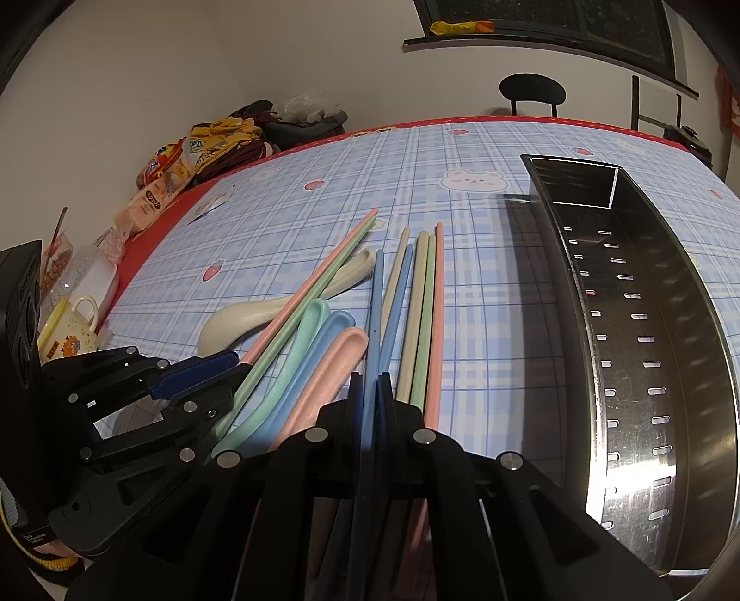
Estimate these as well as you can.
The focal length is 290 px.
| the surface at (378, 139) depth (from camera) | 39.2 centimetres. |
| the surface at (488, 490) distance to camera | 6.2 centimetres. |
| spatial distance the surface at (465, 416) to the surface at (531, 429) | 3.2 centimetres. |
